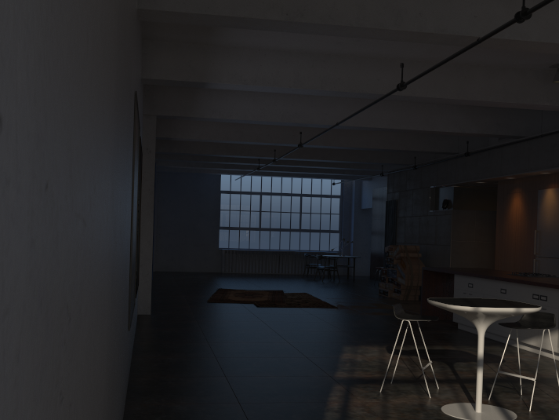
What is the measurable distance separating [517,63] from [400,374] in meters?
4.95

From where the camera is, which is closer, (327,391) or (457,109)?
(327,391)

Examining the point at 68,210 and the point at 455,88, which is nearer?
the point at 68,210

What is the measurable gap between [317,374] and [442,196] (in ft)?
32.7

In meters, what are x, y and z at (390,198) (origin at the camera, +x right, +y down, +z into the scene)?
(3.13, -0.32, 19.62)

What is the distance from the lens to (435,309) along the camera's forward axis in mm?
12650

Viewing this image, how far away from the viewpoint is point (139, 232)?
10652mm

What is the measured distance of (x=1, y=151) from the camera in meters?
0.77

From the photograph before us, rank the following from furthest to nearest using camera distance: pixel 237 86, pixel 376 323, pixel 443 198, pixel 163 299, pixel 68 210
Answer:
pixel 443 198 → pixel 163 299 → pixel 376 323 → pixel 237 86 → pixel 68 210

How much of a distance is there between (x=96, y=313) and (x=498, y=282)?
28.9ft

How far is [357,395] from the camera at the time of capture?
640 cm

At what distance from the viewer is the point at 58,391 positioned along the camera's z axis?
1.31m

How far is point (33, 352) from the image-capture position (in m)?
1.01

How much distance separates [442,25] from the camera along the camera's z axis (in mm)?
6864

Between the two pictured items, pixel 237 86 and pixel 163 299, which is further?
pixel 163 299

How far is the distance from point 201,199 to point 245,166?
152 inches

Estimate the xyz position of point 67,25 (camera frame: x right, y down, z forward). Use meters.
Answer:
(-0.40, -0.35, 1.33)

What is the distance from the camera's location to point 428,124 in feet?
42.6

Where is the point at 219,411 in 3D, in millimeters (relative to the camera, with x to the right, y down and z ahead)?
(-496, 1661, 5642)

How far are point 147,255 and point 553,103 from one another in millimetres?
6965

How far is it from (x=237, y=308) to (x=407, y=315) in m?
7.03

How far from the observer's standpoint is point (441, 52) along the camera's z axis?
947 cm

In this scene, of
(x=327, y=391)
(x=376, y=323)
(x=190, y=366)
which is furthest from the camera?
(x=376, y=323)
